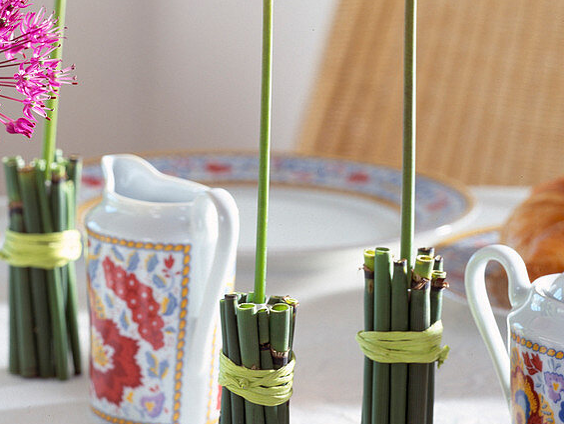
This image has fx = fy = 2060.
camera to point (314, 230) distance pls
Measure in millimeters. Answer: Point (314, 230) sits 1130 millimeters from the camera.
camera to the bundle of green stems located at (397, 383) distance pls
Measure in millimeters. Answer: The bundle of green stems located at (397, 383) sits 786 millimeters from the camera.
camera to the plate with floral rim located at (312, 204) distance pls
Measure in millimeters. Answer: The plate with floral rim located at (312, 204) sits 1180 millimeters from the camera.
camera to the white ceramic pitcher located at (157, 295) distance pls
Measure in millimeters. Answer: The white ceramic pitcher located at (157, 295) sits 855 millimeters from the camera.
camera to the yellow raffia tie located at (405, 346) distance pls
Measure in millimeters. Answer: The yellow raffia tie located at (405, 346) sits 782 millimeters from the camera.
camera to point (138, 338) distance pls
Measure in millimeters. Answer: Point (138, 338) sits 862 millimeters from the camera.
